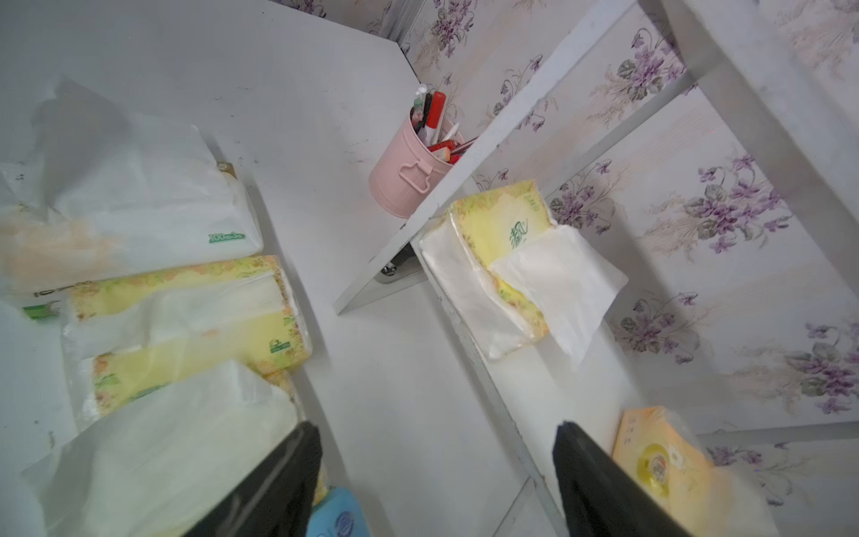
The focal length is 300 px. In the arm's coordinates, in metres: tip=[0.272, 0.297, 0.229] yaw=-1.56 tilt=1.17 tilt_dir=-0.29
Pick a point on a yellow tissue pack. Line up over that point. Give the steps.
Yellow tissue pack: at (153, 327)
Going straight down, the gripper lands at: (276, 469)
Offset right in the image ~ -0.108 m
Offset up in the image ~ 0.068 m
Image right, in the arm's axes = (cos(yaw), sin(yaw)) = (cos(-1.56), sin(-1.56)) = (0.011, -1.000)
Image up, in the arm's axes = (-sin(yaw), cos(yaw)) = (1.000, 0.011)
Move = offset right * image right + offset up * image up = -0.108 * (0.011, -1.000) + 0.068 * (1.000, 0.011) = (0.067, 0.109) m
New position = tip + move = (0.272, 0.297) + (0.067, 0.109) = (0.339, 0.406) m
Length of the move = sqrt(0.067**2 + 0.109**2) = 0.128 m
Lined up to begin with (within 0.02 m)? 0.128 >= 0.02, so no
